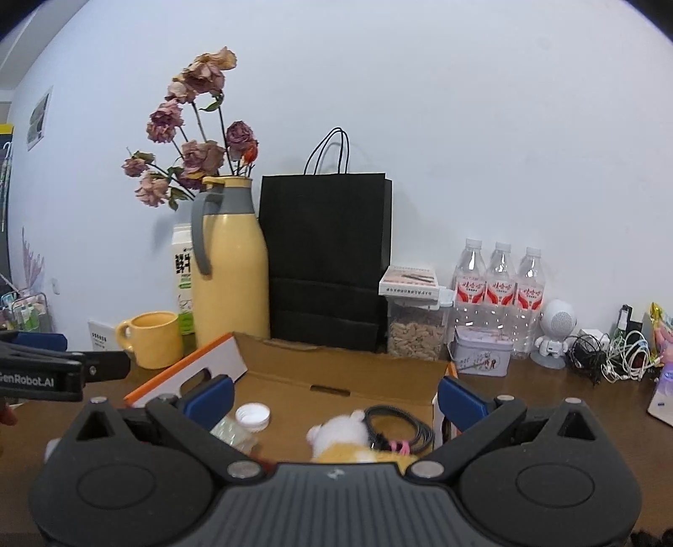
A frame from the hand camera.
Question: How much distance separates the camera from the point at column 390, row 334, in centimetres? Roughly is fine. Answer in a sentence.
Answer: The distance from the camera to the point at column 390, row 334 is 54 cm.

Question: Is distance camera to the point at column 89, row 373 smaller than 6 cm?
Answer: no

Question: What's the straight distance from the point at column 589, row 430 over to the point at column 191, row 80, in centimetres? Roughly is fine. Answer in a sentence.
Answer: The vector from the point at column 589, row 430 to the point at column 191, row 80 has a length of 56 cm.

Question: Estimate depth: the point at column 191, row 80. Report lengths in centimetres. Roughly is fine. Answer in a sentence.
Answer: The depth of the point at column 191, row 80 is 35 cm.

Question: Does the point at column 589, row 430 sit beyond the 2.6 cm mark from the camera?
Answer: yes

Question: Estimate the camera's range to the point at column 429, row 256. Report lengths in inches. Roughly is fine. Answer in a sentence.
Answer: The camera sees the point at column 429, row 256 at a depth of 24 in.

